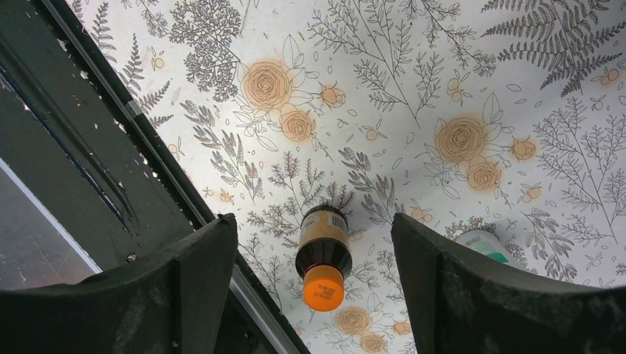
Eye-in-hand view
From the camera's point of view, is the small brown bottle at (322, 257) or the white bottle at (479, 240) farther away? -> The white bottle is further away.
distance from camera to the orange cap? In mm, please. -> Approximately 217 millimetres.
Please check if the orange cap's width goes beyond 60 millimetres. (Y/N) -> N
